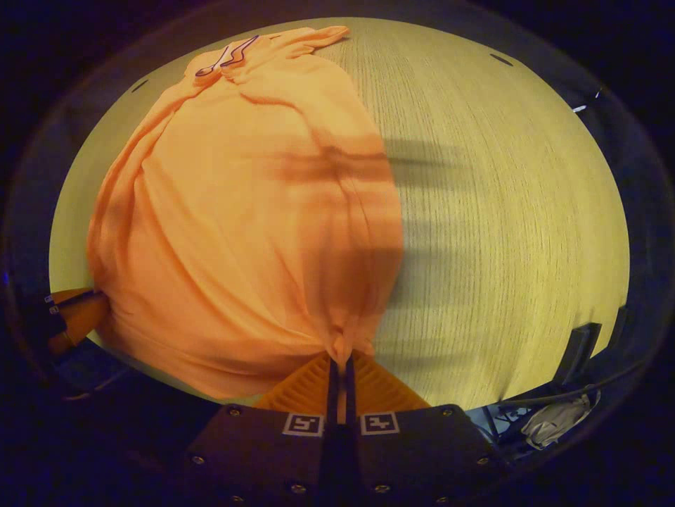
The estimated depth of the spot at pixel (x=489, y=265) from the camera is 12.1 cm.
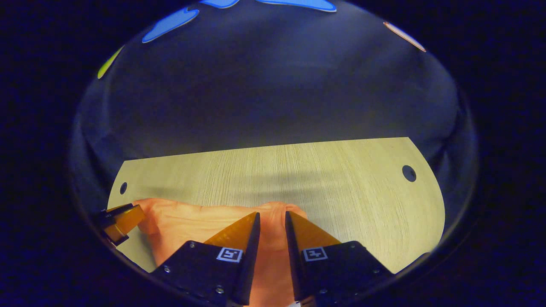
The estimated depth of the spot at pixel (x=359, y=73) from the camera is 18.0 cm.
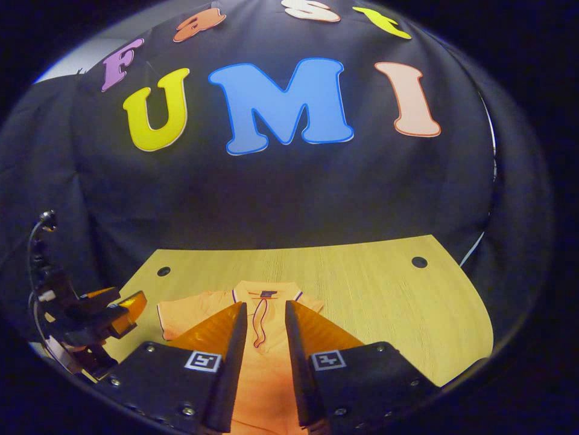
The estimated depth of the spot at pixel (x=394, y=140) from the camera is 46.9 cm.
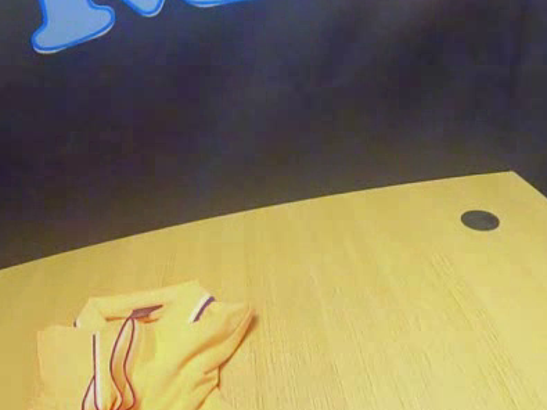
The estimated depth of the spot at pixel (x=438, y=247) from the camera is 52.0 cm.
